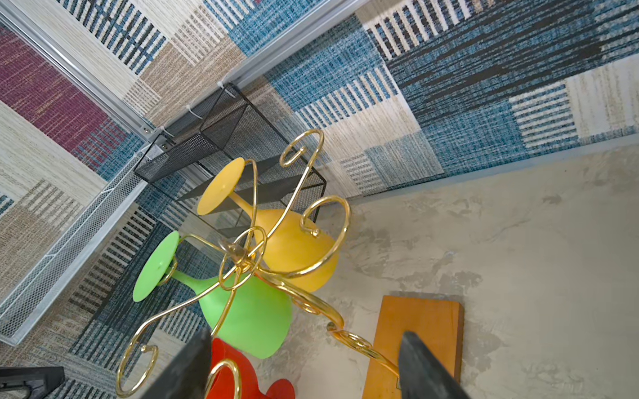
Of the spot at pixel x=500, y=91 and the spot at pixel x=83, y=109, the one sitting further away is the spot at pixel x=83, y=109.
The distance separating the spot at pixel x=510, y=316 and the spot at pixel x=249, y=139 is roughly 60cm.
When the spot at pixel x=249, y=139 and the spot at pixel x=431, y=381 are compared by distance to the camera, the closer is the spot at pixel x=431, y=381.
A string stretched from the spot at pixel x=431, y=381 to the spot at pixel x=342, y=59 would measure 52cm.
